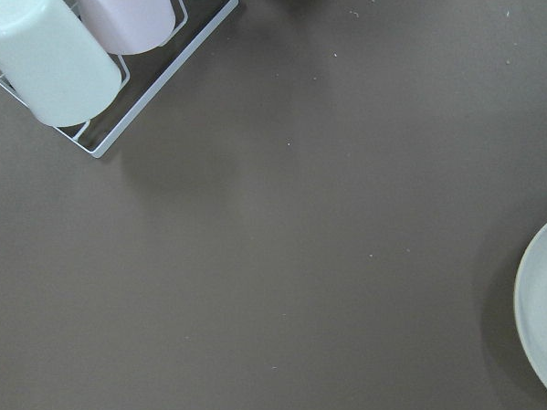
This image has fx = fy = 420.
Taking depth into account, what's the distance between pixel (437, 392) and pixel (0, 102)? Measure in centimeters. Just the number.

50.5

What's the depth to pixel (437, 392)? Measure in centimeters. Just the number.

36.7

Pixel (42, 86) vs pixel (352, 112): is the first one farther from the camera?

no

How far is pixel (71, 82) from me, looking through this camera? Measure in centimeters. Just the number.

30.6

